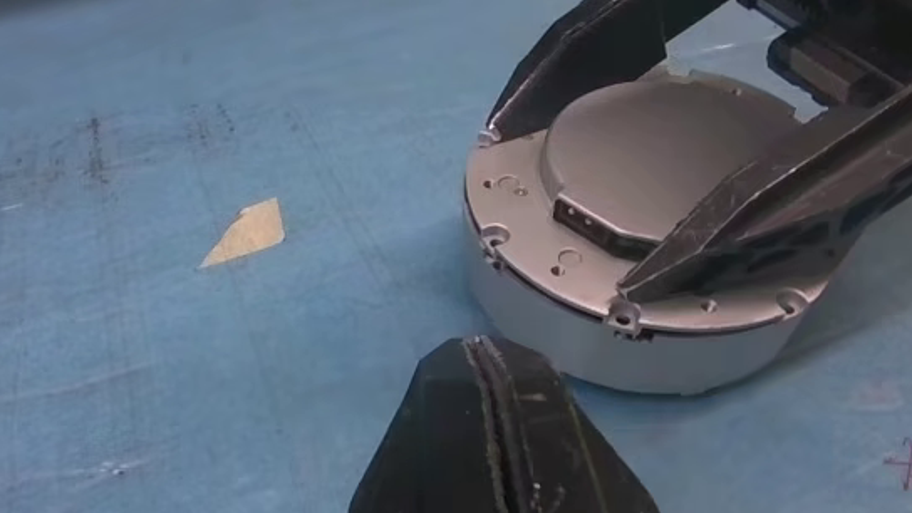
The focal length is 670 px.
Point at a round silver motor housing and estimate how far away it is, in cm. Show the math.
Pixel: (569, 202)
Edge pixels: (600, 92), (693, 393)
Span in pixels = sqrt((693 - 600)^2 + (393 - 92)^2) = 315 px
True span ≈ 8.0 cm
Distance from the camera = focal length * true span / span in pixels = 670 * 8.0 / 315 = 17.0 cm
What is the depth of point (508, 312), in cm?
16.4
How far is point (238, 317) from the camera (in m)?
0.19
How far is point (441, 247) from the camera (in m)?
0.20
